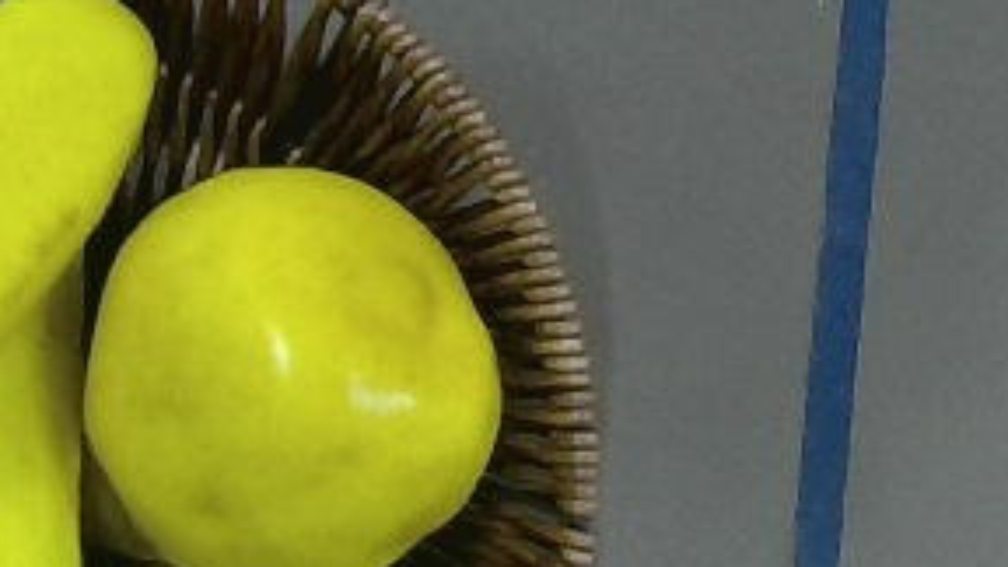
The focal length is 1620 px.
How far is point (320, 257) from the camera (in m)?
0.277
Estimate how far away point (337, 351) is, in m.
0.268
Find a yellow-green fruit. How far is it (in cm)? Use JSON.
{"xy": [295, 390], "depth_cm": 26.4}
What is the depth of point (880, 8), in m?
0.346
